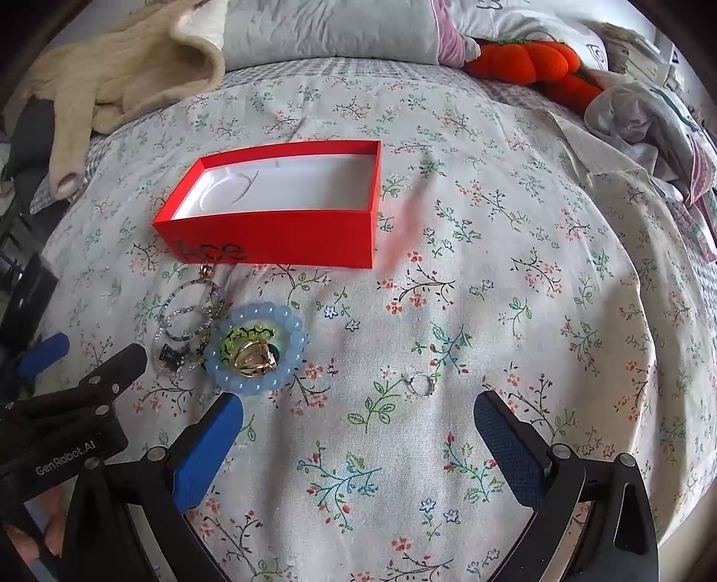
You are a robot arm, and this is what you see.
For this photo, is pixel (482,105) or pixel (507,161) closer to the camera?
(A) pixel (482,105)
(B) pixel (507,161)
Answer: (B)
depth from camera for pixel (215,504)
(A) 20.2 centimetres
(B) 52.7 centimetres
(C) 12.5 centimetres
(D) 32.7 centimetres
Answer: (C)
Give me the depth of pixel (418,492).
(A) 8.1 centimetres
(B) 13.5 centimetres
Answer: (B)
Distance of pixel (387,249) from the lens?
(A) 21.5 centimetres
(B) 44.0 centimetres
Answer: (A)
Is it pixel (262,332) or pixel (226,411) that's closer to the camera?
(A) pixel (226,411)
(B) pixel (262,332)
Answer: (A)
